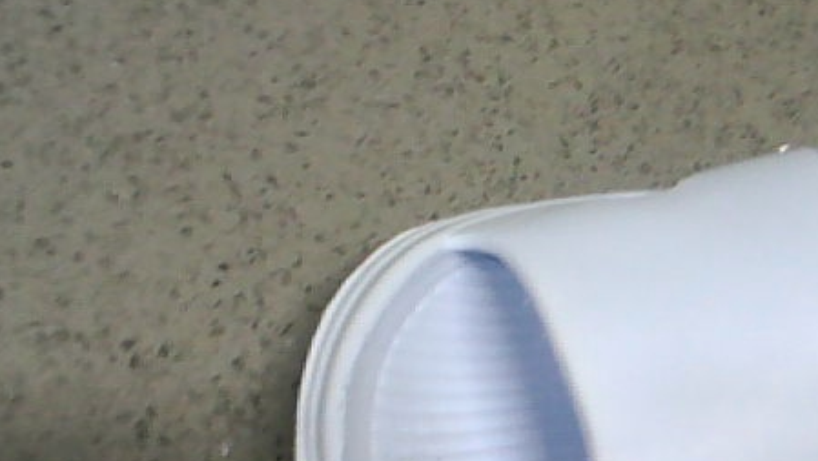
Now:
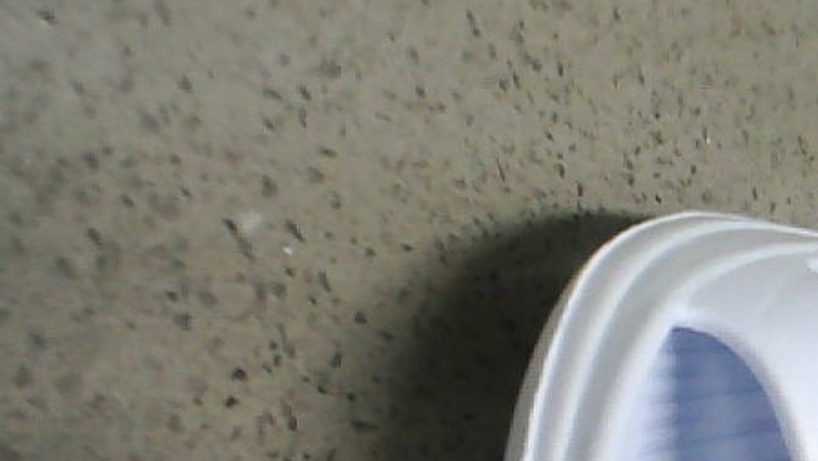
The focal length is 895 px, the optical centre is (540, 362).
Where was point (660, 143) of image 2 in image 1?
[591, 132]
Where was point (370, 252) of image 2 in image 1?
[326, 198]
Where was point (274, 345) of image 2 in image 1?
[248, 252]
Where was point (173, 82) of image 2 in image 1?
[188, 96]
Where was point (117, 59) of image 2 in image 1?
[151, 83]
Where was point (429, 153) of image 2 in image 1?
[377, 138]
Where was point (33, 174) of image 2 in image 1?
[93, 146]
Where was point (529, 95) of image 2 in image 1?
[465, 100]
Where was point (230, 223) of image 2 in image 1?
[221, 177]
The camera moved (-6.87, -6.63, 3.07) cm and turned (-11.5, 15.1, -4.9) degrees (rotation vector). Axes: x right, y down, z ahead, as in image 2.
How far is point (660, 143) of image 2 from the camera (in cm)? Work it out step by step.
In image 1: (591, 132)
Lens distortion: small
Without the rotation = (591, 132) rotated by (11.5, -15.1, 4.9) degrees = (376, -85)
Parallax in x = 376 - 660 = -284 px
Pixels from centre = 376 - 540 = -164 px
Depth = (focal length × move right - pixels from centre × move ahead) / parallax = (895 × (-6.87) - (-164) × 3.07) / (-284) = (-6148.65 - (-503.48)) / (-284) = -5645.17 / (-284) = 19.9 cm
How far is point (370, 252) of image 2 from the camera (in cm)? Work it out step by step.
In image 1: (326, 198)
Lens distortion: small
Without the rotation = (326, 198) rotated by (11.5, -15.1, 4.9) degrees = (55, -61)
Parallax in x = 55 - 370 = -315 px
Pixels from centre = 55 - 540 = -485 px
Depth = (focal length × move right - pixels from centre × move ahead) / parallax = (895 × (-6.87) - (-485) × 3.07) / (-315) = (-6148.65 - (-1488.95)) / (-315) = -4659.7 / (-315) = 14.8 cm
